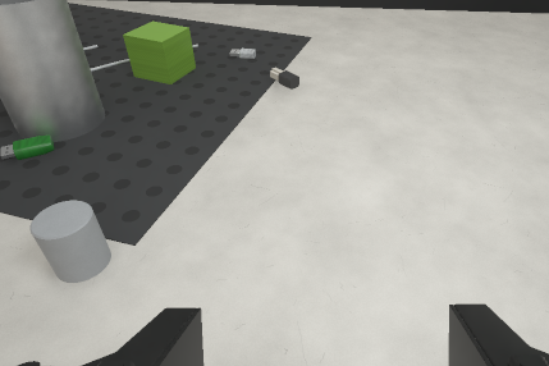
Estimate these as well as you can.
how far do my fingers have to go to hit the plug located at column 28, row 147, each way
Left 23.7 cm, up 3.6 cm, forward 21.6 cm
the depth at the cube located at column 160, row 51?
40.8 cm
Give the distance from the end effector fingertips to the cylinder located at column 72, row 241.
17.9 cm
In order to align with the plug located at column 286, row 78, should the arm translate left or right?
Left
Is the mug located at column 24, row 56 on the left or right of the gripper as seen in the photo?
Left
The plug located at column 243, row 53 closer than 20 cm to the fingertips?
No
